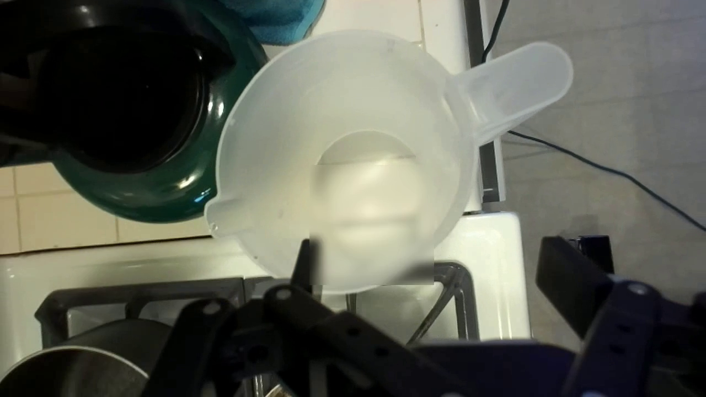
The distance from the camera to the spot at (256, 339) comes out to 112 mm.
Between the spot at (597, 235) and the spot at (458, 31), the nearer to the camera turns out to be the spot at (458, 31).
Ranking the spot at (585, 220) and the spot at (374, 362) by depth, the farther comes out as the spot at (585, 220).
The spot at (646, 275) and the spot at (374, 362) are 1473 mm apart.
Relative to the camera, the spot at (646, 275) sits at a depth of 1241 mm.
